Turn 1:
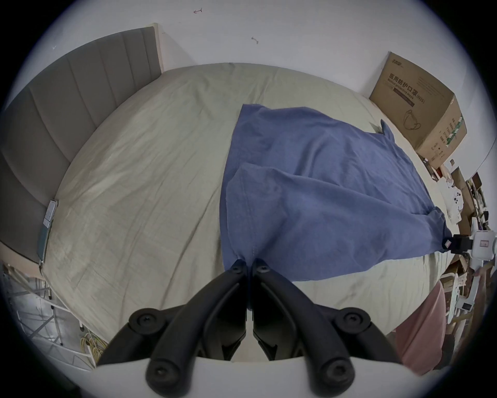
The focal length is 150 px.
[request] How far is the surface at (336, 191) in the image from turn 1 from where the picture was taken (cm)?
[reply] Roughly 18.3 cm.
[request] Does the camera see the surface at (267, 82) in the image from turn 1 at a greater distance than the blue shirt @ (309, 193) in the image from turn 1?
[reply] Yes.
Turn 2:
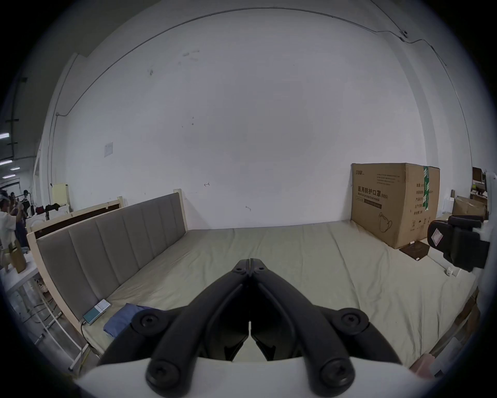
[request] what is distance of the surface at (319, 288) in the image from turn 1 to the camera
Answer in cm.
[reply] Roughly 14.2 cm.
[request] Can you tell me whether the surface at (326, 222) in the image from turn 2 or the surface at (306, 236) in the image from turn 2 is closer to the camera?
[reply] The surface at (306, 236) in the image from turn 2.
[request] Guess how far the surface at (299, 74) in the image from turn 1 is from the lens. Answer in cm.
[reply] Roughly 59.4 cm.
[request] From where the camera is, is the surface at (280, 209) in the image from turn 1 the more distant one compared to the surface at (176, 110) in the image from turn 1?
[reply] No.
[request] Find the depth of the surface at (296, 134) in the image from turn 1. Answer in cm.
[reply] Roughly 26.0 cm.
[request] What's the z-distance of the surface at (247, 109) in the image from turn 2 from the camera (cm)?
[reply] Roughly 105.5 cm.
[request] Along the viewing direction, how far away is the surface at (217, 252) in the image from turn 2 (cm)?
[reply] Roughly 83.3 cm.
